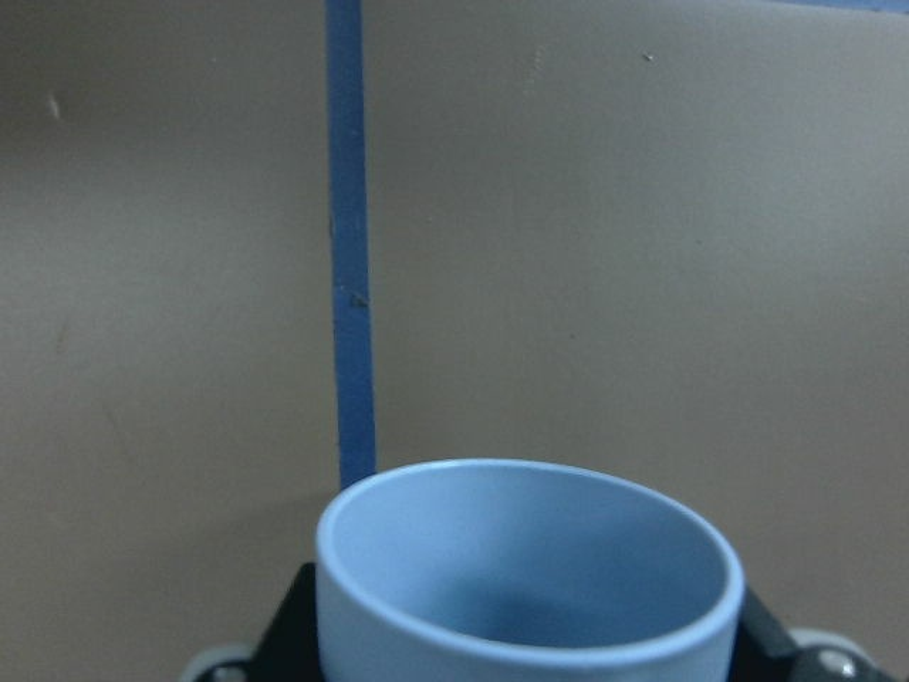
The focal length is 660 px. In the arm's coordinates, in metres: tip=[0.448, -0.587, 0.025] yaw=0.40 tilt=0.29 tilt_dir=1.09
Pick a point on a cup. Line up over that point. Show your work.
Cup: at (469, 569)
Where the gripper would land: (506, 580)
Error right in the image ≈ -0.009 m
Error up in the image ≈ 0.003 m
Image right, in the arm's axes = (cos(yaw), sin(yaw)) = (cos(0.40), sin(0.40)) = (0.921, 0.389)
Image up, in the arm's axes = (-sin(yaw), cos(yaw)) = (-0.389, 0.921)
Move = error right * image right + error up * image up = -0.009 * (0.921, 0.389) + 0.003 * (-0.389, 0.921) = (-0.009, -0.001) m
New position = tip + move = (0.448, -0.587) + (-0.009, -0.001) = (0.439, -0.588) m
Distance to move = sqrt((-0.009)^2 + (-0.001)^2) = 0.009 m
Lined up before moving (within 0.02 m)? 0.009 < 0.02, so yes
